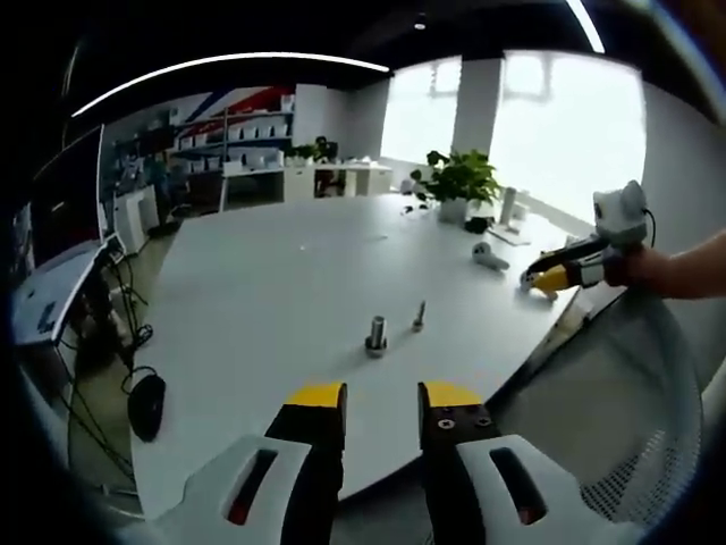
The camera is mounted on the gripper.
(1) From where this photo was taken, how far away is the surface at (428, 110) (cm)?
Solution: 321 centimetres
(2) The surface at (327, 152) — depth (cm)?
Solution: 362 centimetres
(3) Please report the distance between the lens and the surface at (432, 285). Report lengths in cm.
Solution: 57 centimetres
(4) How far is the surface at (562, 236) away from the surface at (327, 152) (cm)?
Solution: 366 centimetres
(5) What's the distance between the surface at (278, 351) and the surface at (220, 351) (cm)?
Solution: 11 centimetres
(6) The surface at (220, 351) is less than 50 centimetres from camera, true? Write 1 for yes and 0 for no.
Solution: 1
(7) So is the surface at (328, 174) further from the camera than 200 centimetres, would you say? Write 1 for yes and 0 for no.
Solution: 1
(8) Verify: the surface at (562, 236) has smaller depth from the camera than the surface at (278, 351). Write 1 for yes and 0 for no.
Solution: 0
